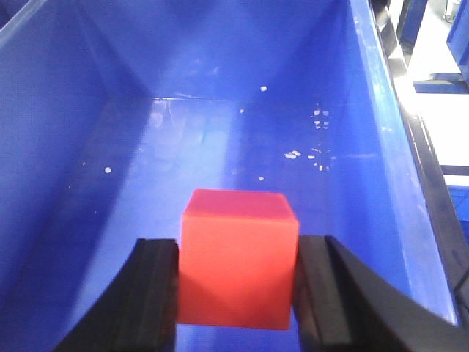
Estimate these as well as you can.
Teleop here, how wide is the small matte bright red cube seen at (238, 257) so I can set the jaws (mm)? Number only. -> 33
